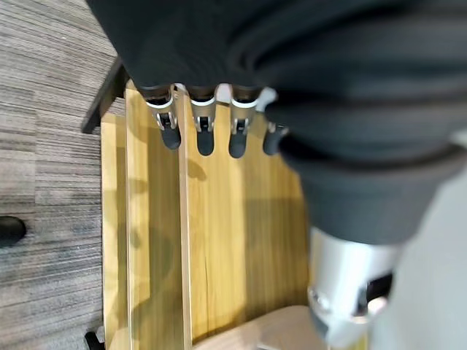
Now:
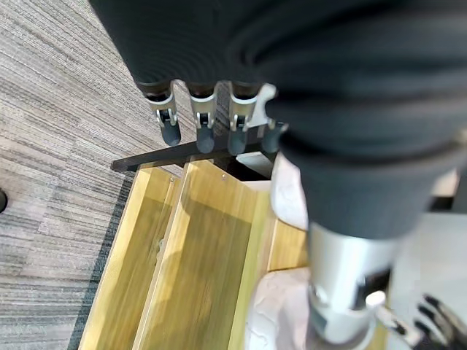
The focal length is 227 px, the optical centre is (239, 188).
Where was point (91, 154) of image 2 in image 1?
[57, 122]
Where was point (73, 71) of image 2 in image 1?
[9, 46]
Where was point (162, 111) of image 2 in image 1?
on the gripper
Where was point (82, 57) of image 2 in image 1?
[13, 29]
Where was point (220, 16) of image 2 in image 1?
on the gripper
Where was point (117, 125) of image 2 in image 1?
[73, 87]
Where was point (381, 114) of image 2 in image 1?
on the gripper
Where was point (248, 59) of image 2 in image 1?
on the gripper
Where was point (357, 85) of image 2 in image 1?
on the gripper
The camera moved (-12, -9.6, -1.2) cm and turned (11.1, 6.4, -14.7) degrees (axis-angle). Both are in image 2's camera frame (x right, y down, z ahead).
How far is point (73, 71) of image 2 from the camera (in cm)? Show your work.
Match in image 1: (9, 46)
Lens distortion: too large to triangulate
Depth by eye ≈ 58.7 cm
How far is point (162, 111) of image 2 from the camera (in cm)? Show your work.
Match in image 1: it moves with the camera, so can't triangulate
Depth by eye ≈ 13.1 cm
